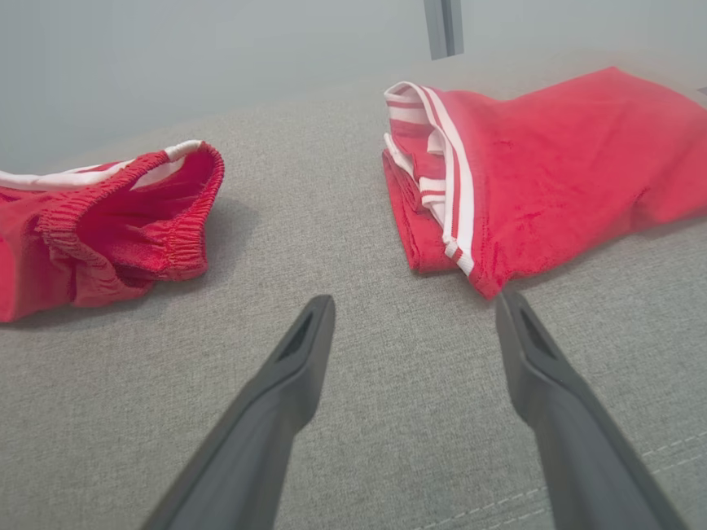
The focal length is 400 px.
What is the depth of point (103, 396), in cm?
19.6
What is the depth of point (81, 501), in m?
0.171
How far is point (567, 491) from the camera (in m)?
0.064
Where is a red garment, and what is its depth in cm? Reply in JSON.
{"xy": [535, 174], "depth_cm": 22.2}
